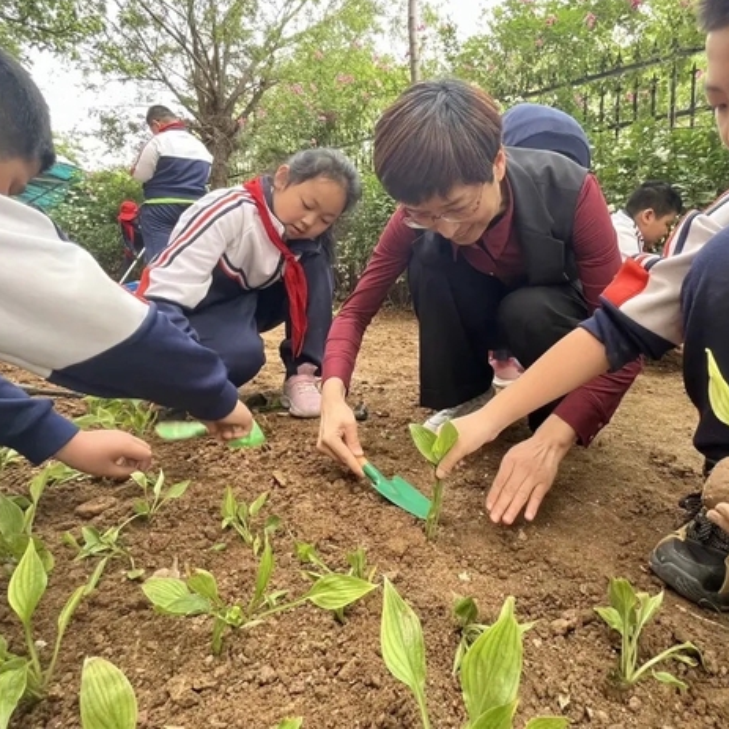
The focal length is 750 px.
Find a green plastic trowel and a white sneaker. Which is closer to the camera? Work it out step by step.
Green plastic trowel: at (202, 432), depth ≈ 144.3 cm
White sneaker: at (457, 411), depth ≈ 163.4 cm
Comparison: 144.3 < 163.4
Closer to the camera: green plastic trowel
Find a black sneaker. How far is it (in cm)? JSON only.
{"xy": [703, 561], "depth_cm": 99.3}
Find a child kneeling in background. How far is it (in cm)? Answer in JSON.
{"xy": [260, 271], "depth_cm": 170.9}
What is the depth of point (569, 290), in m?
1.472
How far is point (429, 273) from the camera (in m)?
1.521
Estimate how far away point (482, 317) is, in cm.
156.9
